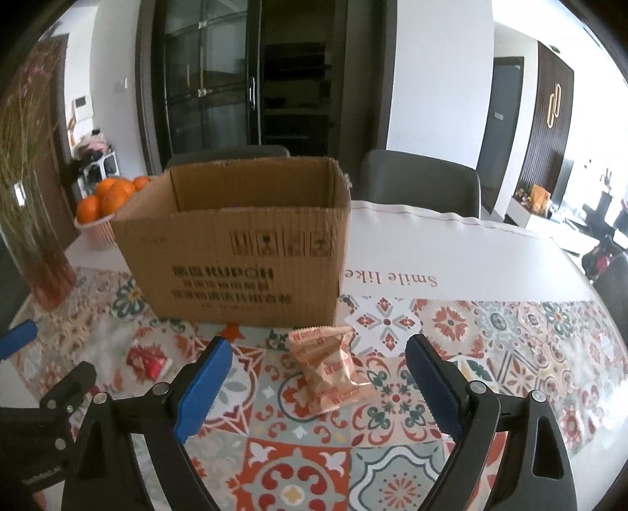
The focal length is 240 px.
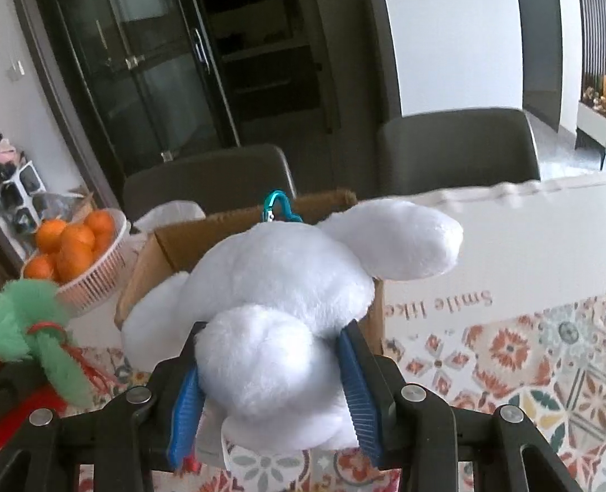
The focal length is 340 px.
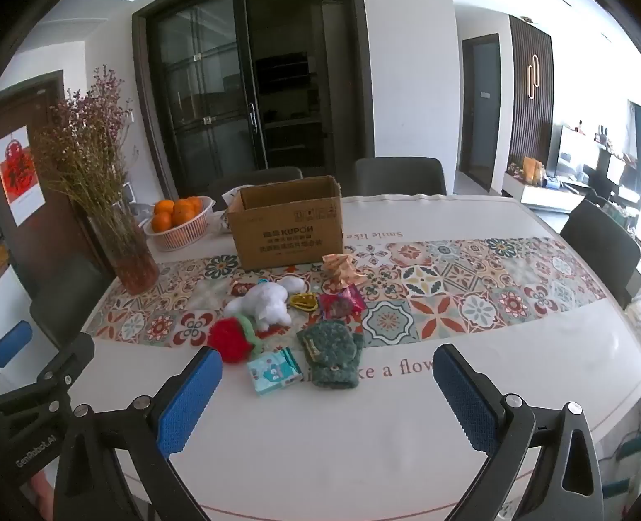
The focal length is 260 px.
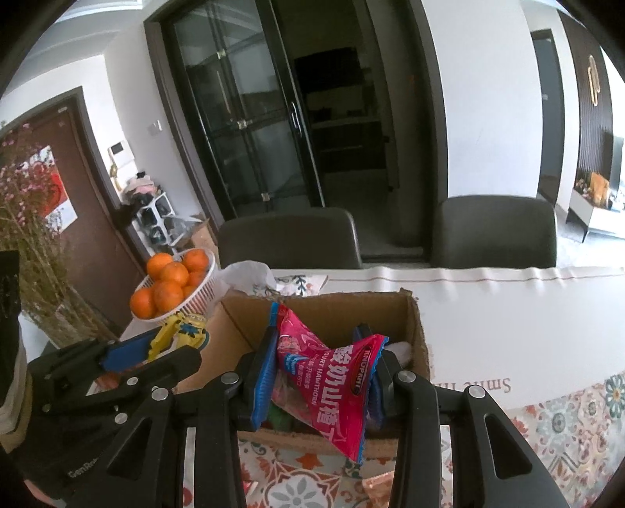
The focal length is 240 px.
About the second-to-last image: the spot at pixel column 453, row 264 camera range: 52.3 centimetres
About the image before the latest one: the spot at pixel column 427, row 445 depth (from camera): 24.4 centimetres
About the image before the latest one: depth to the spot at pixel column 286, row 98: 162.0 centimetres
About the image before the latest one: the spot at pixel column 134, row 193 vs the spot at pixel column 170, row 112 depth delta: 23.5 centimetres
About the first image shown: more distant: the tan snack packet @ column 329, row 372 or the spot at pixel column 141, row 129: The spot at pixel column 141, row 129
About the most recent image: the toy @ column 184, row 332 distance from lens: 13.4 centimetres
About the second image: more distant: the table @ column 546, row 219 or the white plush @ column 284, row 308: The table
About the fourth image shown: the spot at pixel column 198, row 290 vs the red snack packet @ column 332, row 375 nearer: The red snack packet @ column 332, row 375
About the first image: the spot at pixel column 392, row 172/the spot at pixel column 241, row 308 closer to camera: The spot at pixel column 241, row 308
